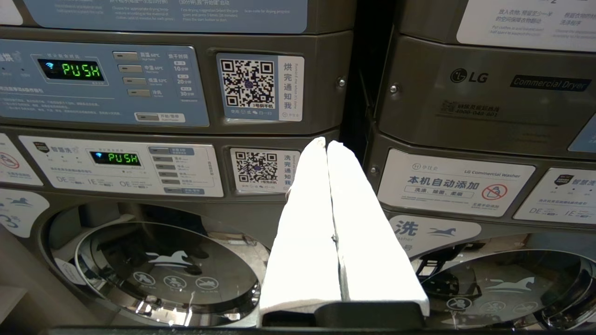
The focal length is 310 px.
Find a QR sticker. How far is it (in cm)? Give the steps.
Location: (247, 73)
Edges: (223, 83), (274, 83)
Apparent size = 274 - 223 = 51 px
Actual size ~ 6.1 cm
Distance from the camera = focal length * actual size / apparent size = 310 * 6.1 / 51 = 37.1 cm
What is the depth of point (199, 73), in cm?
34.8
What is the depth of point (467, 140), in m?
0.386
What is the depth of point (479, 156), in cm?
40.0
